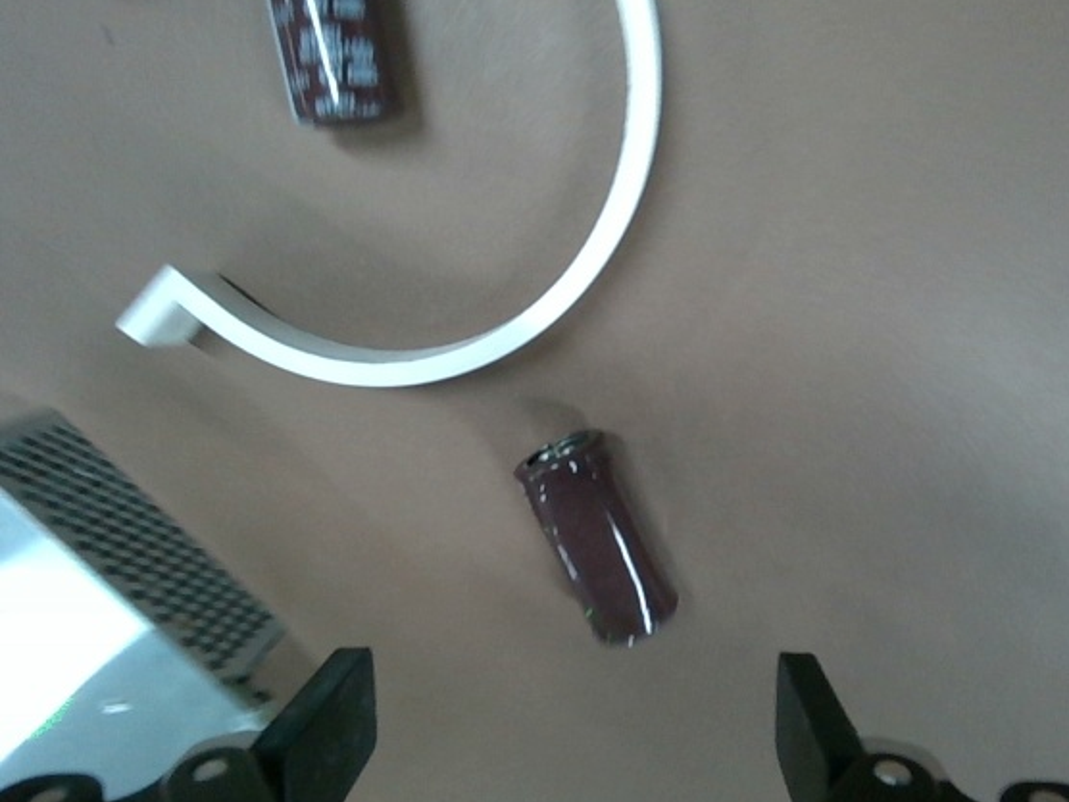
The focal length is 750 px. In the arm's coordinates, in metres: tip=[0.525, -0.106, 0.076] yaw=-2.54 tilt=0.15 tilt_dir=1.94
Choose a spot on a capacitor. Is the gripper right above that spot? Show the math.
Capacitor: pixel (596, 537)
Going straight down, the gripper lands at: (595, 566)
Gap right in the image ≈ 0.000 m
Gap up in the image ≈ 0.009 m
Image right, in the arm's axes = (cos(yaw), sin(yaw)) = (cos(-2.54), sin(-2.54)) = (-0.824, -0.566)
Image up, in the arm's axes = (-sin(yaw), cos(yaw)) = (0.566, -0.824)
Move = gap right · image right + gap up · image up = 0.000 · (-0.824, -0.566) + 0.009 · (0.566, -0.824) = (0.005, -0.007) m
Target = tip + move = (0.525, -0.106) + (0.005, -0.007) = (0.530, -0.113) m
Distance to move = √(0.005² + (-0.007)²) = 0.009 m
Lined up (within 0.02 m)? 0.009 < 0.02, so yes
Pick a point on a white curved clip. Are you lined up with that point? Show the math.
White curved clip: pixel (562, 293)
Going straight down, the gripper lands at: (595, 566)
Gap right in the image ≈ -0.008 m
Gap up in the image ≈ 0.084 m
Image right, in the arm's axes = (cos(yaw), sin(yaw)) = (cos(-2.54), sin(-2.54)) = (-0.824, -0.566)
Image up, in the arm's axes = (-sin(yaw), cos(yaw)) = (0.566, -0.824)
Move = gap right · image right + gap up · image up = -0.008 · (-0.824, -0.566) + 0.084 · (0.566, -0.824) = (0.054, -0.065) m
Target = tip + move = (0.525, -0.106) + (0.054, -0.065) = (0.579, -0.171) m
Distance to move = √(0.054² + (-0.065)²) = 0.085 m
Lined up (within 0.02 m)? 0.085 ≥ 0.02, so no
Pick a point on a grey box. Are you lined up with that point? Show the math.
Grey box: pixel (118, 579)
Going straight down, the gripper lands at: (595, 566)
Gap right in the image ≈ -0.144 m
Gap up in the image ≈ 0.002 m
Image right, in the arm's axes = (cos(yaw), sin(yaw)) = (cos(-2.54), sin(-2.54)) = (-0.824, -0.566)
Image up, in the arm's axes = (-sin(yaw), cos(yaw)) = (0.566, -0.824)
Move = gap right · image right + gap up · image up = -0.144 · (-0.824, -0.566) + 0.002 · (0.566, -0.824) = (0.120, 0.080) m
Target = tip + move = (0.525, -0.106) + (0.120, 0.080) = (0.645, -0.026) m
Distance to move = √(0.120² + 0.080²) = 0.144 m
Lined up (within 0.02 m)? 0.144 ≥ 0.02, so no
